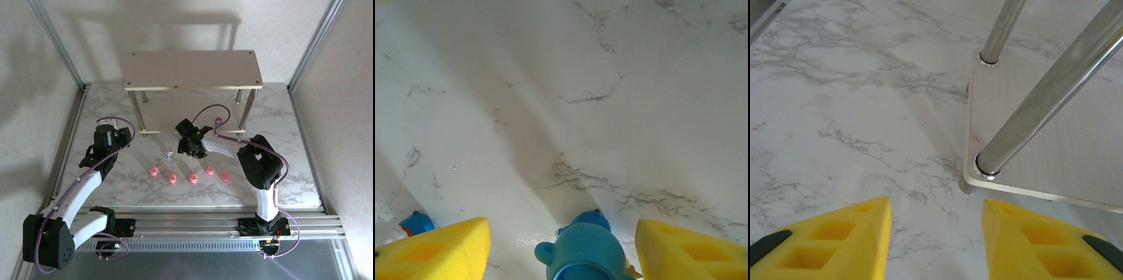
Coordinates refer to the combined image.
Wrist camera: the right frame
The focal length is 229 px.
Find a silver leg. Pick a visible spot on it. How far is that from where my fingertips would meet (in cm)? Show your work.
Where the fingertips would meet: pixel (938, 210), depth ≈ 9.5 cm
Silver leg: pixel (1047, 93), depth ≈ 13.6 cm
Ahead = object depth - fingertip depth = 13.6 - 9.5 = 4.1 cm
Right of the fingertips ≈ 6.6 cm
Down from the fingertips ≈ -5.7 cm
Distance = sqrt(ahead^2 + right^2 + down^2) = sqrt(4.1^2 + 6.6^2 + (-5.7)^2) = 9.6 cm
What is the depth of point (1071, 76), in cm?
12.1
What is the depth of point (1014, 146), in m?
0.18
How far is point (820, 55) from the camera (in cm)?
34.6
